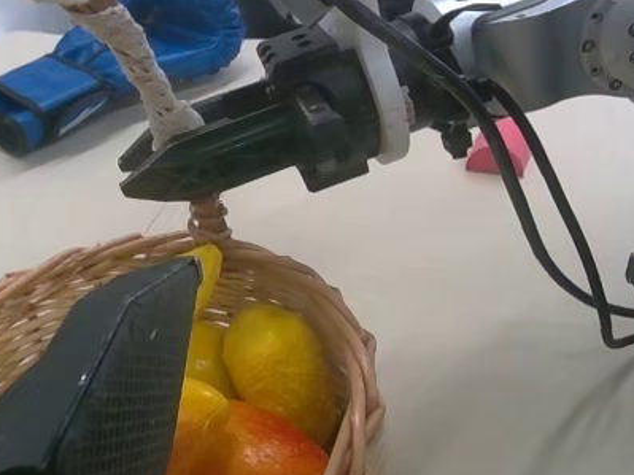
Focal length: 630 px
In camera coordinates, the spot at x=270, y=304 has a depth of 0.299 m.
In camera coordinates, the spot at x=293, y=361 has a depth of 0.278 m.
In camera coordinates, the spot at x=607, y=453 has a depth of 0.296 m.
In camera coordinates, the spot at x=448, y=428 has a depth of 0.313 m.
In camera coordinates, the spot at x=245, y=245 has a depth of 0.285 m.
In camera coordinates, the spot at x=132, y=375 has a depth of 0.073 m.
